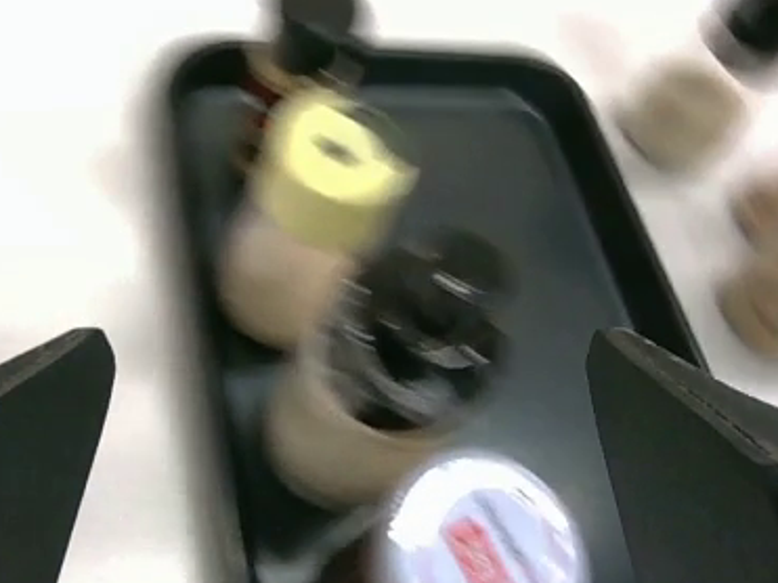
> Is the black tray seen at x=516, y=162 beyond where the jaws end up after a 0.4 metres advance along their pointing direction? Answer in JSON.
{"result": false}
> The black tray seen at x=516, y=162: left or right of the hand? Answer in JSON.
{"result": "right"}
